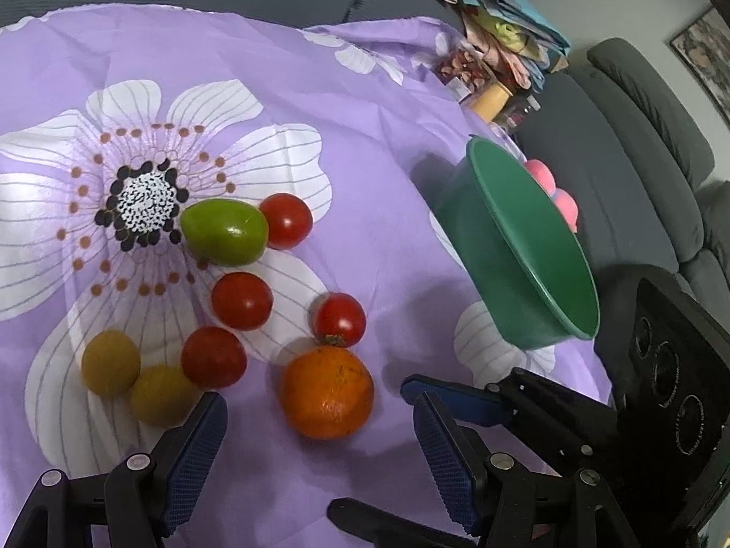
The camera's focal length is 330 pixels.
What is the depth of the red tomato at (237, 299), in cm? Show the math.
True size ≈ 2.9 cm
Endpoints: (211, 292), (271, 309)
Size in the image = √((271 − 211)² + (309 − 292)²) = 62 px
Distance from the camera = focal length × true size / size in the image = 330 × 2.9 / 62 = 15.4 cm
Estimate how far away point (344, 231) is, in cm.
20.9
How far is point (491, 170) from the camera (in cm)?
29.1
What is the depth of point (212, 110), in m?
0.174
